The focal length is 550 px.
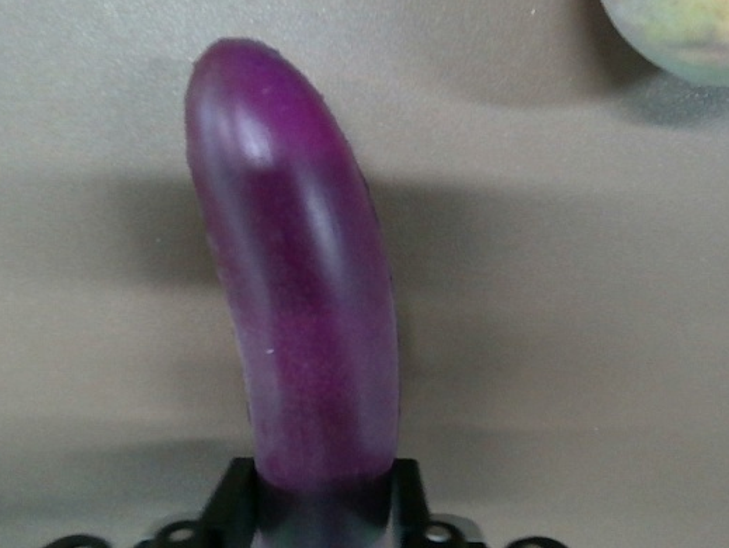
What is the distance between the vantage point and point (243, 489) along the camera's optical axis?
0.141m

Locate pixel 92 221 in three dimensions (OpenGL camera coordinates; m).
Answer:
(-0.071, 0.014, -0.141)

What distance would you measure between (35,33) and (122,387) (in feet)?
0.308

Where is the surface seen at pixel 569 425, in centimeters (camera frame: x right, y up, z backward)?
(6.9, -5.1, -18.4)

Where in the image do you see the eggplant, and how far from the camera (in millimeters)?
(304, 292), 117 millimeters

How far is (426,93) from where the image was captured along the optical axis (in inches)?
5.71

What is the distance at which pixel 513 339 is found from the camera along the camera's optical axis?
171 millimetres

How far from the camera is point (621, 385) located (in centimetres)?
18.2

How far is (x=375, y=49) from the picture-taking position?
5.51 inches

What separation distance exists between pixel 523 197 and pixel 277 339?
0.083 meters

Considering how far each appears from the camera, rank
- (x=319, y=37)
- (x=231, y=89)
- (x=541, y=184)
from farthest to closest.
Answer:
(x=541, y=184), (x=319, y=37), (x=231, y=89)

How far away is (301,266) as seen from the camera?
0.115 m

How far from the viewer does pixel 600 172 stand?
15.9cm

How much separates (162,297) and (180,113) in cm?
4.9

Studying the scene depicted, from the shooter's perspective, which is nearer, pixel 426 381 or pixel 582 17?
pixel 582 17

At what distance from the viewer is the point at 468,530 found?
0.613 feet

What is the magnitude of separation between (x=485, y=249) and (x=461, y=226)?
0.034 ft

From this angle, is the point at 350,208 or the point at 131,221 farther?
the point at 131,221
